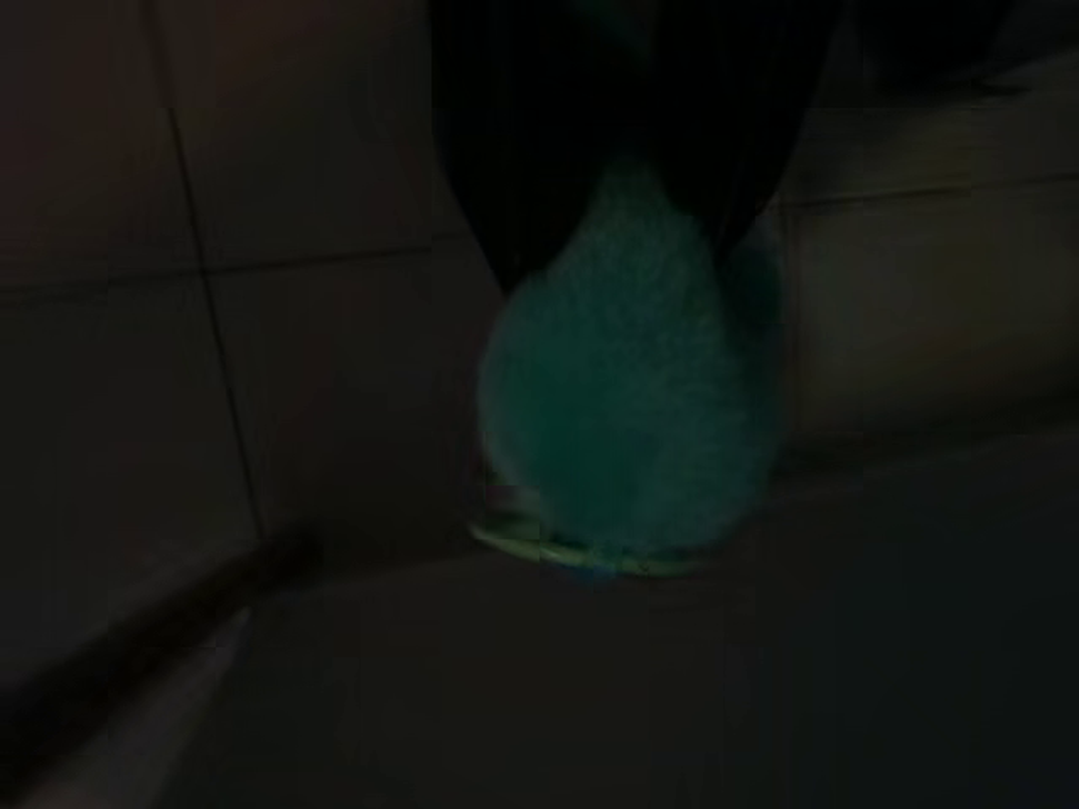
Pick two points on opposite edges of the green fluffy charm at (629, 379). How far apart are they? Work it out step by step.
Real size ≈ 5.5 cm
Edge pixels: (629, 154), (629, 570)
Size in the image = 570 - 154 = 416 px
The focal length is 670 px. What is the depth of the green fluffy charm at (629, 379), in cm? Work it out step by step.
Depth = focal length · real size / size in the image = 670 · 5.5 / 416 = 8.9 cm
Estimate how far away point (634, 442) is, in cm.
8.6
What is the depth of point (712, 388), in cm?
8.2
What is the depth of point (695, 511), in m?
0.085
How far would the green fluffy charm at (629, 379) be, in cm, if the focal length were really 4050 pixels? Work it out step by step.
Depth = focal length · real size / size in the image = 4050 · 5.5 / 416 = 53.5 cm
